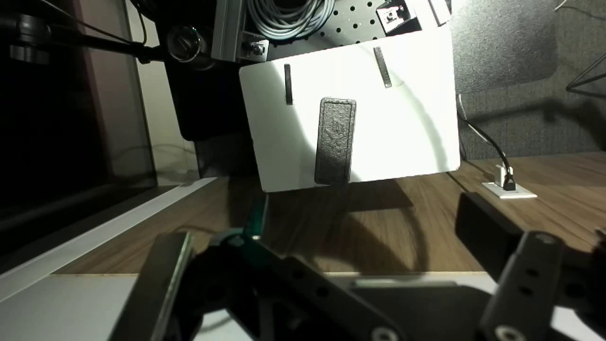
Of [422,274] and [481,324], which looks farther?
[422,274]

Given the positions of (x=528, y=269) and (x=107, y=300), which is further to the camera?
(x=107, y=300)

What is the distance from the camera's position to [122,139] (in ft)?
4.703

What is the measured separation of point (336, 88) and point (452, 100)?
6.37 inches

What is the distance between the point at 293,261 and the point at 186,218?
3.207 feet

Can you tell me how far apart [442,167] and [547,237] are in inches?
15.63

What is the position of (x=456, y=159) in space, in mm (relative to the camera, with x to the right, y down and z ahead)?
(216, -17, 489)

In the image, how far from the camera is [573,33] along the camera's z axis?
128.7 cm

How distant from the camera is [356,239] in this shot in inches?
28.50

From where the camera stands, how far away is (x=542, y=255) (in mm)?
105

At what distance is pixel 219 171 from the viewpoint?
5.182ft

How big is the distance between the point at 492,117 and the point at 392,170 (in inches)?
43.73

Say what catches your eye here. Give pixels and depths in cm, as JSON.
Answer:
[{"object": "white-topped bench", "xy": [402, 137], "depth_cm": 50.0}, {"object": "wood panelling", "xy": [441, 208], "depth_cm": 86.1}]

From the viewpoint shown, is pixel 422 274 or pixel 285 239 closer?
pixel 422 274

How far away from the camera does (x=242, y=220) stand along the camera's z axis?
3.055ft

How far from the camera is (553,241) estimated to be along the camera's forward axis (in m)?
0.115

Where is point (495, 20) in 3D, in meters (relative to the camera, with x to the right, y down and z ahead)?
(0.278, -0.219, 0.503)

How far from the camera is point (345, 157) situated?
1.661 feet
